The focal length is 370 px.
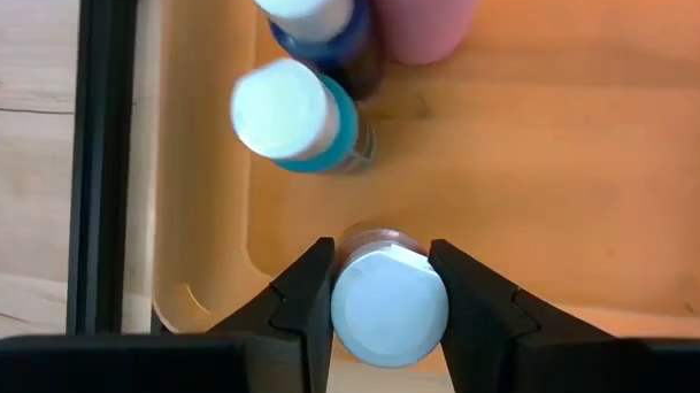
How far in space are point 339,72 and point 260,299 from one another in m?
0.09

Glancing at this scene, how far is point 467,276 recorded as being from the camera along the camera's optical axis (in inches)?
3.10

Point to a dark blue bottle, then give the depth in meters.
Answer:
[312,15], 0.101 meters

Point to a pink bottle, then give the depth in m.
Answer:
[427,22], 0.140 m

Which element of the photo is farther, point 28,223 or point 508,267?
point 28,223

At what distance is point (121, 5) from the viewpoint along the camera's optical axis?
8.04 inches

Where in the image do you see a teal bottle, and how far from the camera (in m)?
(294, 115), 0.098 m

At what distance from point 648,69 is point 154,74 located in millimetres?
255

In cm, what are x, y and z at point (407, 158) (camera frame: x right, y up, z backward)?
(2.9, 2.0, -19.1)

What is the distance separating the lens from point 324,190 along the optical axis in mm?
199

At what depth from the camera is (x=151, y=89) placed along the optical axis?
216 mm

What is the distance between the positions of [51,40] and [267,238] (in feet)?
0.60

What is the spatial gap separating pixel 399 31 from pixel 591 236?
131 millimetres

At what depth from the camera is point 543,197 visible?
180mm

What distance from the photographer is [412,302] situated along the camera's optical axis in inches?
3.25

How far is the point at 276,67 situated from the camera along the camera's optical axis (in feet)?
0.32

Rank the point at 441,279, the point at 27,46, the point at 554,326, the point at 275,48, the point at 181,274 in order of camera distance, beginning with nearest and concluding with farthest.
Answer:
1. the point at 554,326
2. the point at 441,279
3. the point at 181,274
4. the point at 275,48
5. the point at 27,46

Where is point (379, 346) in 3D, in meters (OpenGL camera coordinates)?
(0.007, -0.033, -0.083)

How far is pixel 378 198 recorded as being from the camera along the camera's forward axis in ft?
0.64

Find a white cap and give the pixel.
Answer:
[390, 308]

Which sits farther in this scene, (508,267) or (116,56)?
(116,56)
